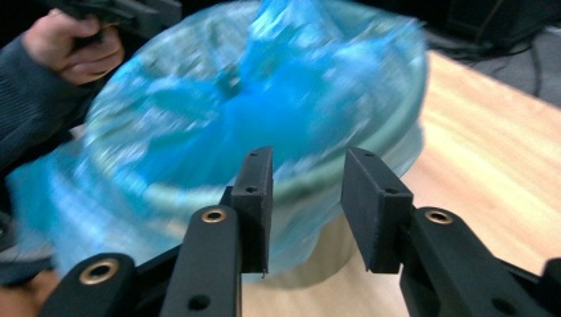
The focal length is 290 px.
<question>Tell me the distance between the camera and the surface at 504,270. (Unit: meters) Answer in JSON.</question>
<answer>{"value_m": 0.052}</answer>
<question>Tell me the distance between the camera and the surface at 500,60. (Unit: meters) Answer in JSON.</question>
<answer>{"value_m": 1.399}</answer>
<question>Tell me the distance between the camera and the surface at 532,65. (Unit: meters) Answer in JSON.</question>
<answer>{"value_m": 1.337}</answer>
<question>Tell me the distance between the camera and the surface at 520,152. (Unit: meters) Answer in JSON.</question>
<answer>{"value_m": 0.341}</answer>
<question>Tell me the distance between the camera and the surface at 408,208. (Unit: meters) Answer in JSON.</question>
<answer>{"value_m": 0.072}</answer>
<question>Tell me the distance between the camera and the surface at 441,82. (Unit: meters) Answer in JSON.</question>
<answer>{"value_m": 0.449}</answer>
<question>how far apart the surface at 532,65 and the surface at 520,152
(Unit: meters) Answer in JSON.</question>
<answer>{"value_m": 1.406}</answer>
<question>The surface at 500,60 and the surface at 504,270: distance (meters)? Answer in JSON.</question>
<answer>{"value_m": 1.776}</answer>
